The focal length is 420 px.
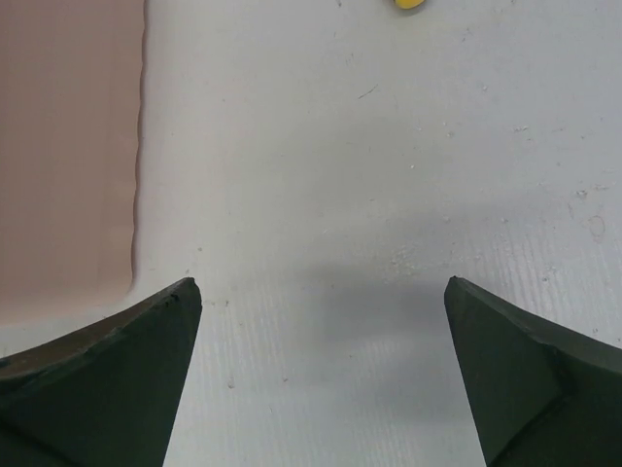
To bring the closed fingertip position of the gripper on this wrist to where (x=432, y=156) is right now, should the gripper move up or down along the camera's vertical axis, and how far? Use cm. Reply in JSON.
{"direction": "up", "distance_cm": 6.3}

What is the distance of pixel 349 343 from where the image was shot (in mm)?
239

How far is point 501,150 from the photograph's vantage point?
0.227m

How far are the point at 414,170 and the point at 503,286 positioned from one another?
0.080 meters

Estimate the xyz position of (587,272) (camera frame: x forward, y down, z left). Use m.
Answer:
(0.207, 0.020, -0.141)

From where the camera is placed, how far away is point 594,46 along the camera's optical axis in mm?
220

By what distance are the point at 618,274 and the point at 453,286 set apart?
0.399ft

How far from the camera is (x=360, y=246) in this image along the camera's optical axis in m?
0.244

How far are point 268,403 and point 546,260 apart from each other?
176 millimetres

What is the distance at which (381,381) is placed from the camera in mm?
232

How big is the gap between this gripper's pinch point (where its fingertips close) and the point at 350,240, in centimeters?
10.0

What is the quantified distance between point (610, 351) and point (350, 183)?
7.19 inches

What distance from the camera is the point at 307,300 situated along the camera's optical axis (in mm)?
249

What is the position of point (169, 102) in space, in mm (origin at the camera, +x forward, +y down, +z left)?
(295, -90, 98)

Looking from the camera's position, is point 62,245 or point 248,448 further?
point 248,448

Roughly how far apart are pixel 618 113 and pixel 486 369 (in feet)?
0.597

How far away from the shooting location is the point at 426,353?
226 mm

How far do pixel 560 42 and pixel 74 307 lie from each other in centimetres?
31.0

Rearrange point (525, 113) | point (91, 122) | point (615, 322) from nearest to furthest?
point (615, 322), point (525, 113), point (91, 122)

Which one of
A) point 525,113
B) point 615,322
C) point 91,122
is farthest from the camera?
point 91,122

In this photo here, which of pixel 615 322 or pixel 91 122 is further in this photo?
pixel 91 122

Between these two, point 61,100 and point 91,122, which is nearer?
point 61,100

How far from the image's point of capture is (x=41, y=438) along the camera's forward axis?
7.0 centimetres

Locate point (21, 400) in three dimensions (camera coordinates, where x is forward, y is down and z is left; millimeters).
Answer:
(66, 26, 44)

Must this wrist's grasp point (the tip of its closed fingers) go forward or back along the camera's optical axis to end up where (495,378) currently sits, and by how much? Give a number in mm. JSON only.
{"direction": "back", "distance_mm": 45}

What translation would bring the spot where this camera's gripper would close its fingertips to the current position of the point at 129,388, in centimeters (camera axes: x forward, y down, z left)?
(-5.0, 1.7, 4.7)

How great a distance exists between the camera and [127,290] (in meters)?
0.289
